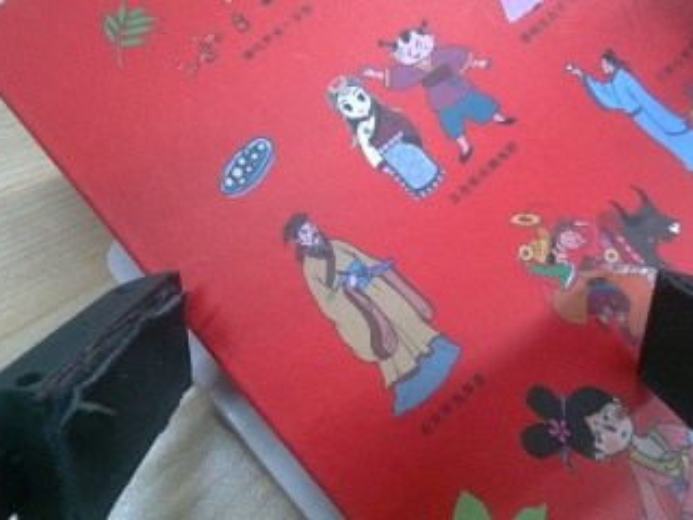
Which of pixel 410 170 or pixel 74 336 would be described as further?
pixel 410 170

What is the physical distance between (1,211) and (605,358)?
0.161 m

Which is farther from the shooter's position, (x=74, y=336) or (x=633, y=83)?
(x=633, y=83)

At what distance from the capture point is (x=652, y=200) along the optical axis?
0.095m

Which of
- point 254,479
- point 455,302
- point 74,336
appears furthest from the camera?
point 254,479

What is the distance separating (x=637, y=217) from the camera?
0.308 ft

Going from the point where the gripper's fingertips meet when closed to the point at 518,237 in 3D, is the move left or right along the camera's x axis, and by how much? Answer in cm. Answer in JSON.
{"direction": "right", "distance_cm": 2.1}

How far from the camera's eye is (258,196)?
3.71 inches

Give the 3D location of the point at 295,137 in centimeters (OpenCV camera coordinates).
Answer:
(-1.0, -2.5, 9.7)

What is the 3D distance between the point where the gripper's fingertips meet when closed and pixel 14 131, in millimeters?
138

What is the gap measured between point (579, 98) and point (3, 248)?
0.152 m

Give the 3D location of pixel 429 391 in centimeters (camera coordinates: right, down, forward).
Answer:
(1.5, 2.4, 8.6)

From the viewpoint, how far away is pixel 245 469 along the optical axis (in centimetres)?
11.4

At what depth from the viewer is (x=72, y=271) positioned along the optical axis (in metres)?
0.133

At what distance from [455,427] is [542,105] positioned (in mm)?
68

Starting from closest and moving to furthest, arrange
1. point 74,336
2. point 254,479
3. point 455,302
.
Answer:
point 74,336 → point 455,302 → point 254,479

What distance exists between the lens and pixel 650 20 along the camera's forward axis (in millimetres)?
104

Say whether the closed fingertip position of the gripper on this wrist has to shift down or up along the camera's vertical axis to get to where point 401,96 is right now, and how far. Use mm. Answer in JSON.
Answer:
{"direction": "up", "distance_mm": 42}

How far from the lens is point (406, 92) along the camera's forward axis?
9.8 centimetres

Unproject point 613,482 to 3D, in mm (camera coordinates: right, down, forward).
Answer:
(48, 40, 83)

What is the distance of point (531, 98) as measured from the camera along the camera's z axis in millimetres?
98

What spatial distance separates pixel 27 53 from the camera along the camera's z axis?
0.334ft

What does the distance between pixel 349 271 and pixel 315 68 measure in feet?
0.145

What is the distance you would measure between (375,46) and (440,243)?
0.045 m

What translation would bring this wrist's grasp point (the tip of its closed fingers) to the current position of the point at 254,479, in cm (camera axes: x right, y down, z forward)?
(-3.6, 4.5, 0.0)

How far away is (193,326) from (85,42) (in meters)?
0.066

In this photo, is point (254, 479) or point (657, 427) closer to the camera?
point (657, 427)
